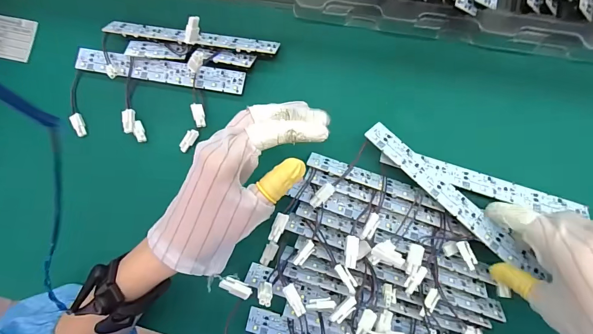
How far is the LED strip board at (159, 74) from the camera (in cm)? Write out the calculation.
Opposite edges: (76, 57), (244, 84)
Actual span ≈ 18.7 cm
Span in pixels = √((244 − 76)² + (84 − 57)²) = 170 px
Focal length ≈ 330 px
Depth = focal length × actual span / span in pixels = 330 × 18.7 / 170 = 36.3 cm
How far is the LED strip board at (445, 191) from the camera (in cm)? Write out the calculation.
Opposite edges: (369, 129), (544, 278)
Actual span ≈ 20.9 cm
Span in pixels = √((544 − 369)² + (278 − 129)²) = 230 px
Depth = focal length × actual span / span in pixels = 330 × 20.9 / 230 = 30.0 cm
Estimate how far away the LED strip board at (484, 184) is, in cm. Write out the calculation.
Opposite edges: (382, 154), (587, 216)
Actual span ≈ 20.1 cm
Span in pixels = √((587 − 382)² + (216 − 154)²) = 214 px
Depth = focal length × actual span / span in pixels = 330 × 20.1 / 214 = 31.0 cm
